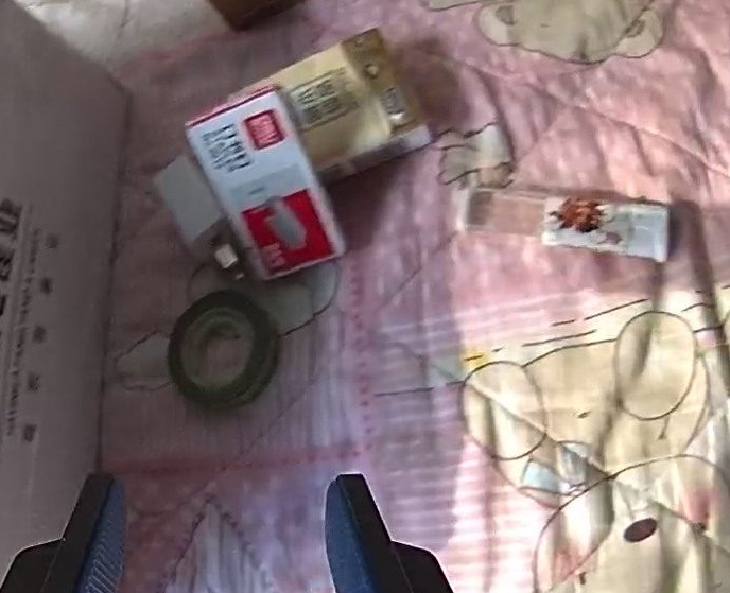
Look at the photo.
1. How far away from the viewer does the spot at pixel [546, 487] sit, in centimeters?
21 centimeters
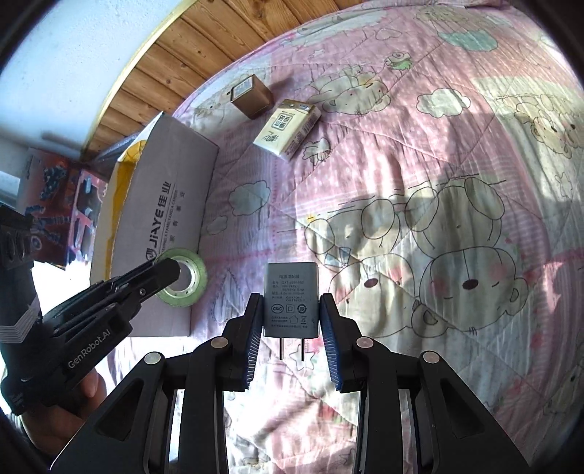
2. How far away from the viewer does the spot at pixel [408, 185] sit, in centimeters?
17 centimeters
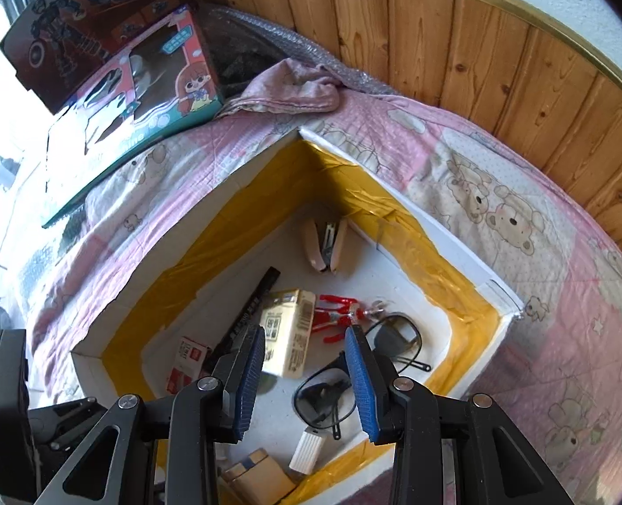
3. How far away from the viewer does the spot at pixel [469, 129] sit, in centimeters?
31 centimeters
